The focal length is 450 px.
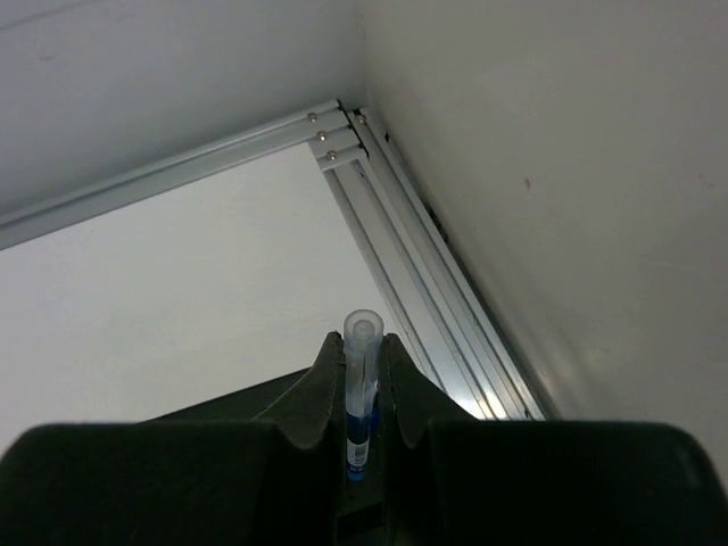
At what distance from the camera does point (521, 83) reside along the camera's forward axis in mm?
256

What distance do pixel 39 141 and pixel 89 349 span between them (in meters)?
0.204

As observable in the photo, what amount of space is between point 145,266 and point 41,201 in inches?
5.94

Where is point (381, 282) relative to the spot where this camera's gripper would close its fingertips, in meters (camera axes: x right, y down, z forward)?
(0.012, -0.018, 0.275)

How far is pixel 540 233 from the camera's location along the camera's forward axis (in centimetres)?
30.4

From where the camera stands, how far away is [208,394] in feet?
1.238

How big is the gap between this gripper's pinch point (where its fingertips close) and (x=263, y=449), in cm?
10.9

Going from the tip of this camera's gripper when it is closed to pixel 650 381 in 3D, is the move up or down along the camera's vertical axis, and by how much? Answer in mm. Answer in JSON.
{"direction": "down", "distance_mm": 38}

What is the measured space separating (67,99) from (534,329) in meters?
0.458

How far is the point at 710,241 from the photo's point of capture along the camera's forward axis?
18.4 cm

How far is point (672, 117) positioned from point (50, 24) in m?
0.428

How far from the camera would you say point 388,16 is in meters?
0.386

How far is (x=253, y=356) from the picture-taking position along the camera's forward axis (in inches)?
15.35

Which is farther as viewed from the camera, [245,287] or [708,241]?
[245,287]

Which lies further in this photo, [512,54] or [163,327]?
[163,327]

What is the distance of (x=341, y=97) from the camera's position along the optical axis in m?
0.526

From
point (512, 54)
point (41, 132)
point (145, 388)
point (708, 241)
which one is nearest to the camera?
point (708, 241)

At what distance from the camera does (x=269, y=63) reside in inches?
17.85

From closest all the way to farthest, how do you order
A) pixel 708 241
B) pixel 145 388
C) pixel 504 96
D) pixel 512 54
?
pixel 708 241 < pixel 512 54 < pixel 504 96 < pixel 145 388

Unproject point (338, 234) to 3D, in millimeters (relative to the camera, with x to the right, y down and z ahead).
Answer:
(-33, -42, 436)

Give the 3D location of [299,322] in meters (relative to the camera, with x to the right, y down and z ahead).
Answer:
(-0.065, 0.039, 0.402)

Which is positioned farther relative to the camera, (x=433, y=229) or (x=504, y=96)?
(x=433, y=229)

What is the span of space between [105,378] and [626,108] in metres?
0.422

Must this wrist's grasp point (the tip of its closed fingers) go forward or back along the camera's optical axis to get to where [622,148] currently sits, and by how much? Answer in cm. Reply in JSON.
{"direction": "forward", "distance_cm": 5.8}

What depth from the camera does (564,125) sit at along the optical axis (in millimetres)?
237

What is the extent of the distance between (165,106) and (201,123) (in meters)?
0.042

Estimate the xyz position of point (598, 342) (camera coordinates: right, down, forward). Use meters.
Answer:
(0.149, 0.042, 0.292)
